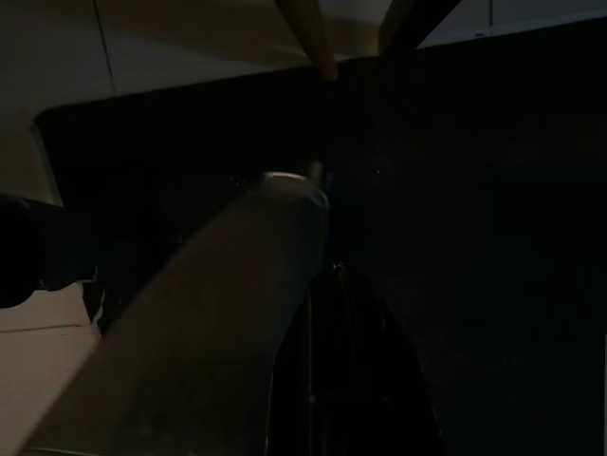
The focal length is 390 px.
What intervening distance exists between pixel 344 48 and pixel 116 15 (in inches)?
13.77

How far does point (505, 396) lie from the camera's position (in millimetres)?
663

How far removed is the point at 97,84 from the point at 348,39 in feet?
1.299

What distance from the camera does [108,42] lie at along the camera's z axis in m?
0.574

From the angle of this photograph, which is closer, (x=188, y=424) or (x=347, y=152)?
(x=188, y=424)

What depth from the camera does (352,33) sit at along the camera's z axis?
1.784 feet

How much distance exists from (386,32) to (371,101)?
0.098m

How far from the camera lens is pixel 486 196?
1.921 feet

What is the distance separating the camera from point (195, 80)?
0.576 meters

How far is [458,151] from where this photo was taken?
0.570m

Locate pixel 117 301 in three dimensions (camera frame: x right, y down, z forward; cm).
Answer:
(-33.9, 14.6, 67.5)

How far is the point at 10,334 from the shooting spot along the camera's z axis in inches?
27.81

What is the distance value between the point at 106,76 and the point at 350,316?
25.45 inches

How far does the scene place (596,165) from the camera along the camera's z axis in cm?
56.8

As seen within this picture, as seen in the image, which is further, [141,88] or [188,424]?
[141,88]

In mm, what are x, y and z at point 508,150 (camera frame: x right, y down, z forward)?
(310, -106, 568)

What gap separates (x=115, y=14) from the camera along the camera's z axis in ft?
1.856

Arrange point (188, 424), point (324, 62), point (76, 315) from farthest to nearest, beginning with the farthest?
point (76, 315) → point (324, 62) → point (188, 424)

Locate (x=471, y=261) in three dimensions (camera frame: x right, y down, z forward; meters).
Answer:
(0.273, 0.067, 0.612)

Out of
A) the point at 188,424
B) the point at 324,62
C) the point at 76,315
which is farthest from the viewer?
the point at 76,315

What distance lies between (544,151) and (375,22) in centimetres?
32.0

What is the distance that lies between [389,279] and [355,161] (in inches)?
8.03

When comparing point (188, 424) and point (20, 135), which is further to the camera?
point (20, 135)
